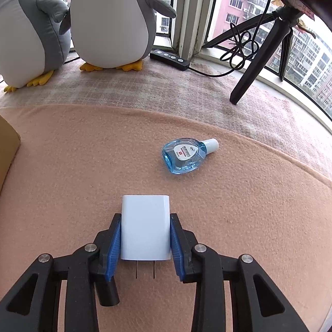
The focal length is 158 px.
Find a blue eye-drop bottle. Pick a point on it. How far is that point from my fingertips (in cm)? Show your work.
Where the fingertips would meet: at (146, 220), depth: about 12.9 cm
Blue eye-drop bottle: at (184, 156), depth: about 12.6 cm
Forward = object depth - fingertip depth = 12.6 - 12.9 = -0.3 cm
Right of the fingertips: about 3.1 cm
Down from the fingertips: about -5.4 cm
Straight-line distance = sqrt(forward^2 + right^2 + down^2) = sqrt((-0.3)^2 + 3.1^2 + (-5.4)^2) = 6.2 cm
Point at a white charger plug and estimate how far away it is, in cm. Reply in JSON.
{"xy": [144, 227], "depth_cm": 10.4}
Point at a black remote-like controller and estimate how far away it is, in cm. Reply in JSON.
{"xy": [170, 57], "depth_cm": 19.8}
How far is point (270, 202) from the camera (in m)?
0.128
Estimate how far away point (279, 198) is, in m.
0.129
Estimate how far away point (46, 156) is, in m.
0.147
